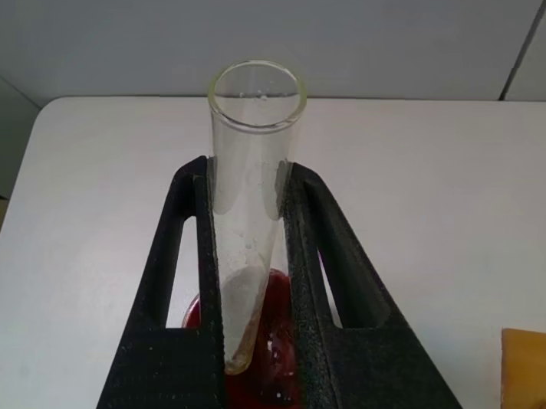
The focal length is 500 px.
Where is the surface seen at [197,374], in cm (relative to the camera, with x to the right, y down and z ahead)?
(-1.2, 2.6, 7.5)

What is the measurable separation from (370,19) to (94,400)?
1.055ft

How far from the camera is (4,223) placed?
16.42 inches

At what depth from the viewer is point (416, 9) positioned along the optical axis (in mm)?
289

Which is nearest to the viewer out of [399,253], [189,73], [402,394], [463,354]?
[402,394]

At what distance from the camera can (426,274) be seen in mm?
345

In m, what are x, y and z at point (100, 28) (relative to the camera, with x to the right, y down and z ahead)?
(-0.122, -0.125, 0.335)

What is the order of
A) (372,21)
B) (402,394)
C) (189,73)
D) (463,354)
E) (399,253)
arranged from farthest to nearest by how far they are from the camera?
1. (189,73)
2. (399,253)
3. (463,354)
4. (372,21)
5. (402,394)

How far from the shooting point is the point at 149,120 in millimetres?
425

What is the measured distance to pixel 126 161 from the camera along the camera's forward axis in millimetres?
415

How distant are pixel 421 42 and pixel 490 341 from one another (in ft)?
0.619

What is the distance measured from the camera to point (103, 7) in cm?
31.1

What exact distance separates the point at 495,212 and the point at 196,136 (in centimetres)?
22.7

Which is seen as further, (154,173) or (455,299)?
(154,173)

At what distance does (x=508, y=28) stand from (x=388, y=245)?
0.494 feet

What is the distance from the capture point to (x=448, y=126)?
375 millimetres

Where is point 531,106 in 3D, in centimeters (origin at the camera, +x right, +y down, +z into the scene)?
(17.7, -6.8, 36.9)

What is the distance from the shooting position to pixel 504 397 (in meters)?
0.305

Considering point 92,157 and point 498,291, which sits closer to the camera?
point 498,291

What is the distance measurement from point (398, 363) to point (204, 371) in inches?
1.17

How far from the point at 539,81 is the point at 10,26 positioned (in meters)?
0.369

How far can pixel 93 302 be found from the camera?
0.378 m

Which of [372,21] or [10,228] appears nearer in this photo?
[372,21]
